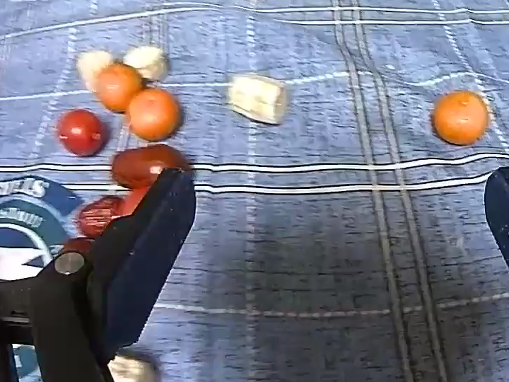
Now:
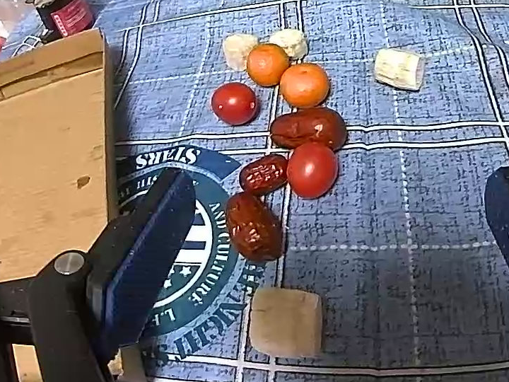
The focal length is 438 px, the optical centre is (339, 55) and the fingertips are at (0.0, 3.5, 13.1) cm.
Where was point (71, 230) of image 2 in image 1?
out of view
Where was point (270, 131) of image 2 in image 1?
[113, 166]
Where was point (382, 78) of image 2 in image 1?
[237, 109]
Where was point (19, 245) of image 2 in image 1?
out of view
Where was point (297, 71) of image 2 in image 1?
[144, 98]
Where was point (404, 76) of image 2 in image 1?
[260, 108]
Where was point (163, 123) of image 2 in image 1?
[17, 148]
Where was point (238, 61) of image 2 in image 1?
[91, 82]
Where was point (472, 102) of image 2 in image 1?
[340, 140]
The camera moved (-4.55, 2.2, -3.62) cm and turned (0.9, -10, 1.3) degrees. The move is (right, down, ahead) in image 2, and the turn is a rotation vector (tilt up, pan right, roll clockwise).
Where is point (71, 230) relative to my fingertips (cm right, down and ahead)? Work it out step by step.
Same point in image 1: out of view, so can't triangulate
Depth by eye ≈ 22.9 cm
Right of the camera ≈ -17.5 cm
Down from the camera ≈ 11.4 cm
From the fingertips = (right, down, depth) − fingertips = (-17.5, 11.4, 22.9) − (0.0, 3.5, 13.1) = (-17.5, 7.9, 9.8) cm
Between the fingers? no
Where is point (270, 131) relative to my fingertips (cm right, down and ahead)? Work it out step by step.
Same point in image 1: (113, 166)
Lens distortion: too large to triangulate
Depth by eye ≈ 27.2 cm
Right of the camera = (x − centre x) × depth / focal length = (270 − 339) × 27.2 / 438 = -4.3 cm
Down from the camera = (y − centre y) × depth / focal length = (131 − 55) × 27.2 / 438 = 4.7 cm
From the fingertips = (right, down, depth) − fingertips = (-4.3, 4.7, 27.2) − (0.0, 3.5, 13.1) = (-4.3, 1.2, 14.1) cm
Between the fingers? no
